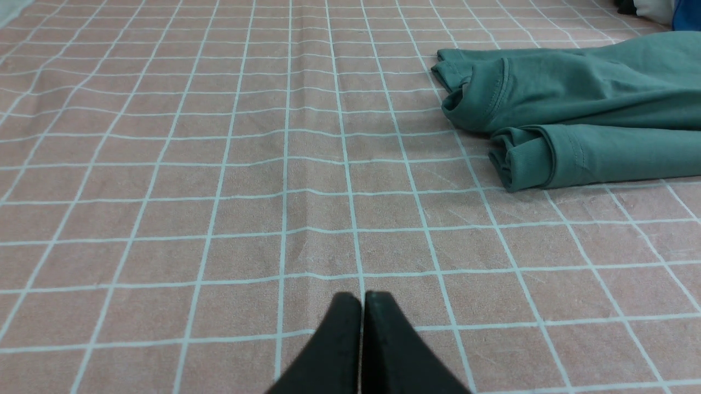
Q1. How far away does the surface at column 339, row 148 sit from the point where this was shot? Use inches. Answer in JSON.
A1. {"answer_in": 15.8}

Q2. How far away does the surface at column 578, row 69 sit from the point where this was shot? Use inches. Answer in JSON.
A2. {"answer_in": 16.1}

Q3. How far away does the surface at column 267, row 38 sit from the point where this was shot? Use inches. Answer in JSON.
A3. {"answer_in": 22.6}

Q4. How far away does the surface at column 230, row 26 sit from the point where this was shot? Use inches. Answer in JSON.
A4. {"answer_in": 23.5}

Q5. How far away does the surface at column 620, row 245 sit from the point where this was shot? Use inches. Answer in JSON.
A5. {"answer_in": 12.7}

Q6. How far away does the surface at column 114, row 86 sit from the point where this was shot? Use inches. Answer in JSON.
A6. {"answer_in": 18.5}

